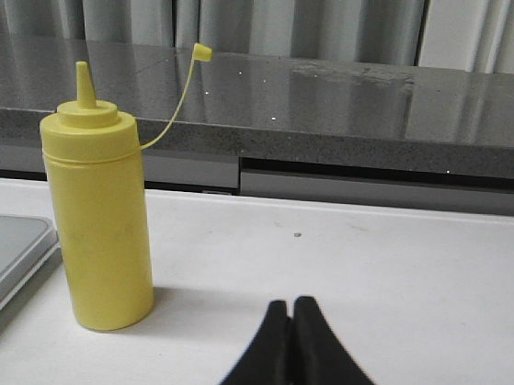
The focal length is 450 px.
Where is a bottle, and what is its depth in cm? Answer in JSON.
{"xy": [93, 158], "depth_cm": 29.5}
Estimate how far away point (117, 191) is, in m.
0.31
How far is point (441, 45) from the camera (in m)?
1.09
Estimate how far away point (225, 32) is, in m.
1.12
